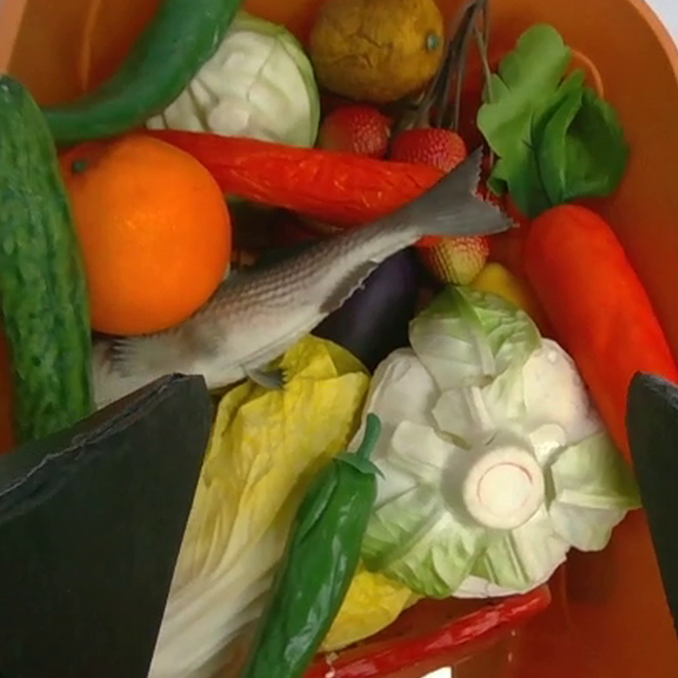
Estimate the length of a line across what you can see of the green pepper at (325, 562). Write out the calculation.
Actual size ≈ 2.6 cm
Edge pixels: (286, 548), (355, 573)
Apparent size = √((355 - 286)² + (573 - 548)²) = 73 px
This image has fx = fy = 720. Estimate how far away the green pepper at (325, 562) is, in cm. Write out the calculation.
Distance from the camera = focal length × actual size / apparent size = 720 × 2.6 / 73 = 25.6 cm
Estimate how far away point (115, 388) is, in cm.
28.4
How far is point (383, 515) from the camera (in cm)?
27.5
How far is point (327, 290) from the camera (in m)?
0.276
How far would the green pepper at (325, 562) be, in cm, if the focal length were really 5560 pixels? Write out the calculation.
Distance from the camera = focal length × actual size / apparent size = 5560 × 2.6 / 73 = 198.0 cm
